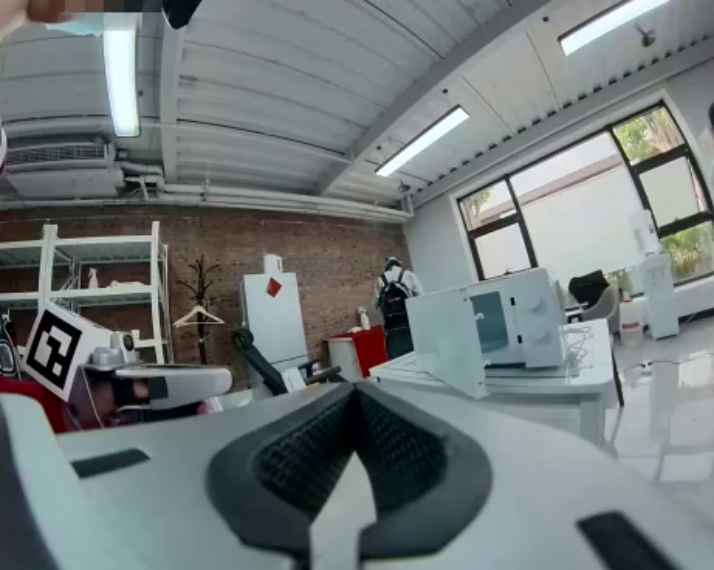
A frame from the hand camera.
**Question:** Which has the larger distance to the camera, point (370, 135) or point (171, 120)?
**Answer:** point (370, 135)

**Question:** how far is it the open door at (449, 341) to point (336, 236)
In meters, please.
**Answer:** 3.06 m

